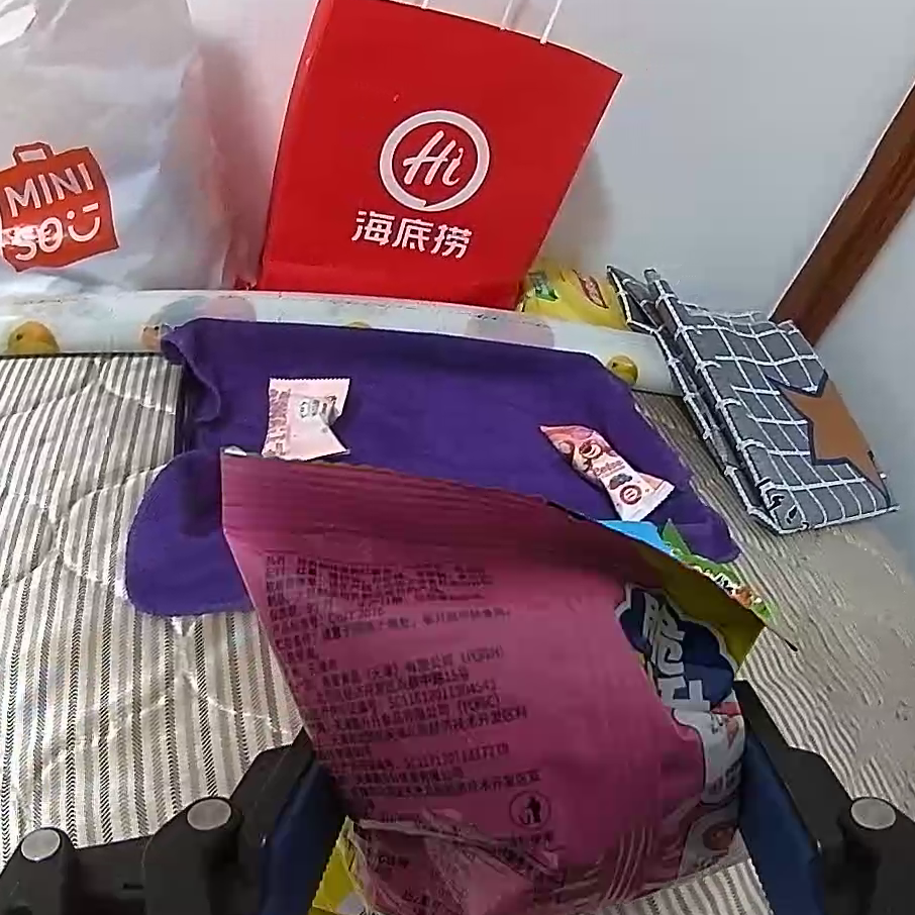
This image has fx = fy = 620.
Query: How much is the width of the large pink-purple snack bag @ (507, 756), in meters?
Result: 0.058 m
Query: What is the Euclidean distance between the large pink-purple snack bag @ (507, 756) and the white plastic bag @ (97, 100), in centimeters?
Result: 41.4 cm
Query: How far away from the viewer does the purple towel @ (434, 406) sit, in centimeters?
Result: 43.9 cm
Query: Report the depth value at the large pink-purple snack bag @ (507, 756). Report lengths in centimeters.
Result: 8.4 cm
